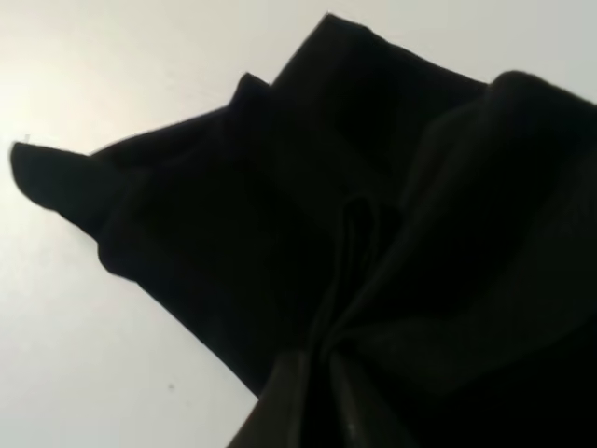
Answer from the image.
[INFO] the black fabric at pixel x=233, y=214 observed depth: 0.24 meters
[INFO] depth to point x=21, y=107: 0.29 meters
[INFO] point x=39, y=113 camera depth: 0.29 meters
